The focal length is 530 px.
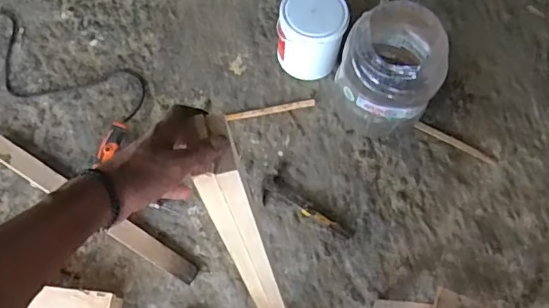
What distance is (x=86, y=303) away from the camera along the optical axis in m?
1.185

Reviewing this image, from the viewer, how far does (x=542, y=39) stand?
5.161 ft

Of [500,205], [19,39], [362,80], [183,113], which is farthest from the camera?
[19,39]

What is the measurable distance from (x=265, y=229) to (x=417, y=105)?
48.4cm

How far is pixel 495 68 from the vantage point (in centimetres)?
152.1

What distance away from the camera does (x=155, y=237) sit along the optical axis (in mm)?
1315

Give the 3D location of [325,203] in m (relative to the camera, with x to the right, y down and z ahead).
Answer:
(0.132, 0.129, 1.361)

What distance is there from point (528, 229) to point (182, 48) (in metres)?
1.061

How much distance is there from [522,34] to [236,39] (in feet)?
2.823

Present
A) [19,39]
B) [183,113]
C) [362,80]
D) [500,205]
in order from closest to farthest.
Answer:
[183,113], [362,80], [500,205], [19,39]

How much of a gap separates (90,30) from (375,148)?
88.3cm

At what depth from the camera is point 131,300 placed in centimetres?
126.6

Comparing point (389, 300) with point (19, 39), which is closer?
point (389, 300)

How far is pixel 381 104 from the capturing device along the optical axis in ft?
4.135

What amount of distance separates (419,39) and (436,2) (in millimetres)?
324

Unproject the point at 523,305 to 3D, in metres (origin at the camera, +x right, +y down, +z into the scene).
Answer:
(0.602, 0.368, 1.266)

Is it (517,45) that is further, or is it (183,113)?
(517,45)

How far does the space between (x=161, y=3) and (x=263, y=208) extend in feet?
2.315

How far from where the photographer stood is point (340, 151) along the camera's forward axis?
1.415m

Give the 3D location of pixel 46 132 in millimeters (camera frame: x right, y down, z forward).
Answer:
(-605, -56, 1420)

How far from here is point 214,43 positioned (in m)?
1.540

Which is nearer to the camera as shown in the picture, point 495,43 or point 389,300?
point 389,300

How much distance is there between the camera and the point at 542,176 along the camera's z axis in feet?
4.637
